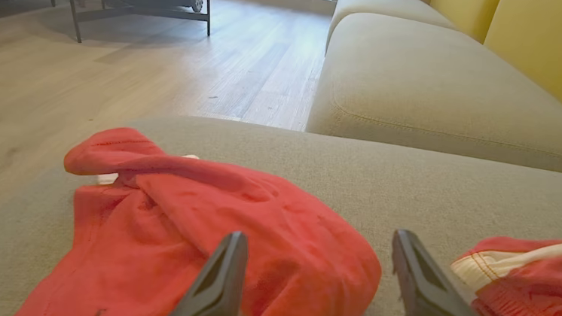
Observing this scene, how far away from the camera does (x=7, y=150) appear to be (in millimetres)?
1045

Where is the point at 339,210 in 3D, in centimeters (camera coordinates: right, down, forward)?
(4.8, 4.3, 29.7)

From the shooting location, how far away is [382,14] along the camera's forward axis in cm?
165.3

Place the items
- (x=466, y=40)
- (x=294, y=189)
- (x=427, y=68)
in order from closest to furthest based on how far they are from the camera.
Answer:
(x=294, y=189), (x=427, y=68), (x=466, y=40)

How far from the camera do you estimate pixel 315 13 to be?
3.622 m

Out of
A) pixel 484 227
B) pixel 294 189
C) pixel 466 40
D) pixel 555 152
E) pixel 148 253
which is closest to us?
pixel 148 253

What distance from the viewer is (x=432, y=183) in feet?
1.156

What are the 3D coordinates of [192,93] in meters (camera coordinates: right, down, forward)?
(-0.341, -0.247, 1.537)

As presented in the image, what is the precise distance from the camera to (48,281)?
0.200 m

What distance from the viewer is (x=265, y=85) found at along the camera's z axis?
1.725 m

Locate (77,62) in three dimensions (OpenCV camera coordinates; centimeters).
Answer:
(-85.8, -40.0, 170.7)

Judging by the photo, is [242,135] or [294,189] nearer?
[294,189]

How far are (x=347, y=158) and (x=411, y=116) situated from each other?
11.40 inches

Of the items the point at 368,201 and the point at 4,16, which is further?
the point at 4,16

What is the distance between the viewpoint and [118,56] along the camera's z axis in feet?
6.024

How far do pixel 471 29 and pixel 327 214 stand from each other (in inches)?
67.87

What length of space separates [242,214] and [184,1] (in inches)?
114.85

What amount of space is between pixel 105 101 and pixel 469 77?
45.95 inches

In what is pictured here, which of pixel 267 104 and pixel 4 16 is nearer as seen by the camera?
pixel 267 104

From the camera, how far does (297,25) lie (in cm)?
304.8

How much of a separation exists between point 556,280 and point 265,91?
1.536 meters

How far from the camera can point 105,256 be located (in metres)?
0.210

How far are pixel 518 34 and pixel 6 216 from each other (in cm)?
143.2
